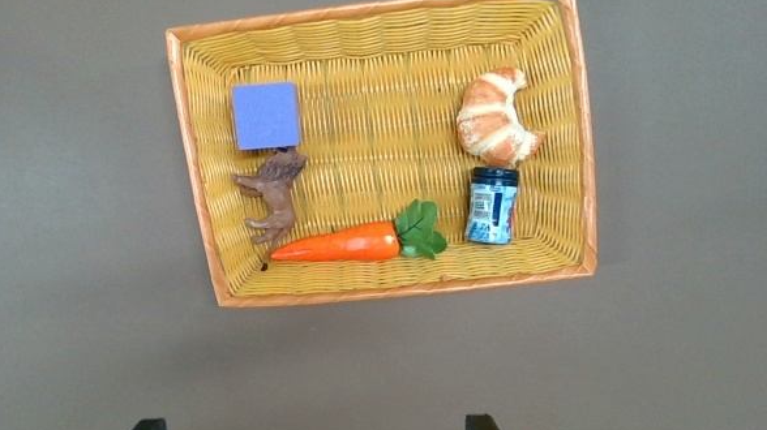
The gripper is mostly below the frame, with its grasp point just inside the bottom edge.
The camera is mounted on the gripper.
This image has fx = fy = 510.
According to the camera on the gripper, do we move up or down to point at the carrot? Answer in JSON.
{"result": "up"}

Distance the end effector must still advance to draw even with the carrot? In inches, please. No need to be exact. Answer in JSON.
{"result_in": 15}

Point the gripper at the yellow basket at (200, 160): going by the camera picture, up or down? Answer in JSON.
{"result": "up"}

